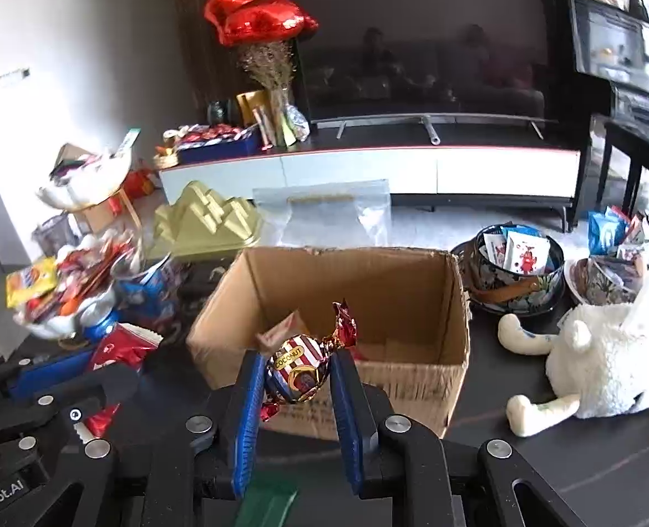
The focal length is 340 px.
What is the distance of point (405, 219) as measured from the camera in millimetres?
1555

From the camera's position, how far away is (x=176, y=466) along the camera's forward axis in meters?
0.059

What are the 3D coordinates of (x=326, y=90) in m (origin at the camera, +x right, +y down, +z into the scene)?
(0.021, -0.806, 1.456)

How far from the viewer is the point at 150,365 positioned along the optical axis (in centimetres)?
45.2

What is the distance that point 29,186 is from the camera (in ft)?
5.227

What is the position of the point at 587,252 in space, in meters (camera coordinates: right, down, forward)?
(1.162, -0.051, 1.175)

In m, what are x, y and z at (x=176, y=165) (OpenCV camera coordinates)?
(-0.710, -0.478, 1.495)

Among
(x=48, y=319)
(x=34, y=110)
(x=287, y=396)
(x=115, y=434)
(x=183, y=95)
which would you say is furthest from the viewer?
(x=183, y=95)

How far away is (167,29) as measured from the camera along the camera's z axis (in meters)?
2.744

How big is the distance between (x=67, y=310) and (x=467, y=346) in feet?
1.718

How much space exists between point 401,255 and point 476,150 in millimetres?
1107

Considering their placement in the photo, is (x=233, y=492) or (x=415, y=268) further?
(x=415, y=268)

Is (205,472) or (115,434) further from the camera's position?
(115,434)

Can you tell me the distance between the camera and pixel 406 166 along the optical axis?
1.323m

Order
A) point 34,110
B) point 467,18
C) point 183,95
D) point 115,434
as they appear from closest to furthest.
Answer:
point 115,434 < point 467,18 < point 34,110 < point 183,95

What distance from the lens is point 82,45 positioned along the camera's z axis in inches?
69.76

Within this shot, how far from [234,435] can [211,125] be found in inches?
71.14

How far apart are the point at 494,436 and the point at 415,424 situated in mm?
319

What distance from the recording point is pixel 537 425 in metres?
0.282

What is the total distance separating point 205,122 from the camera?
5.688 feet

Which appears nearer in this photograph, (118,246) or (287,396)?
(287,396)

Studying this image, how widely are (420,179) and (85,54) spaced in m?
2.655
